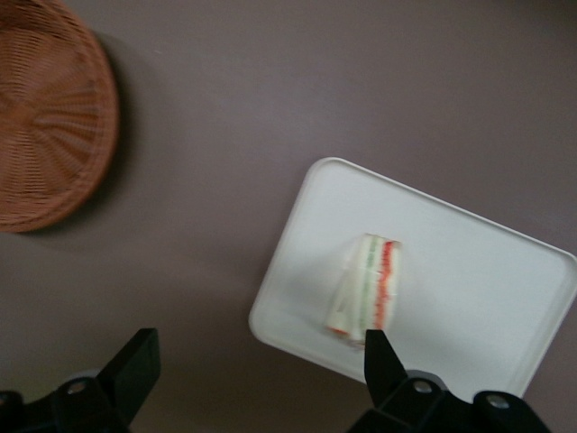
Give me the depth of point (313, 404). Answer in inches. Just the number.
19.2
Distance from the basket at (45, 117) to the tray at (469, 271)? Answer in inches. Just the number.
23.1
How far back from the lens is the basket at (45, 117)? Answer in inches. Just the number.
17.8
Say which is more distant from the camera: the tray at (469, 271) or point (437, 391).
tray at (469, 271)
i need the depth for the sandwich at (365, 290)
Answer in inches. Just the number.
18.2
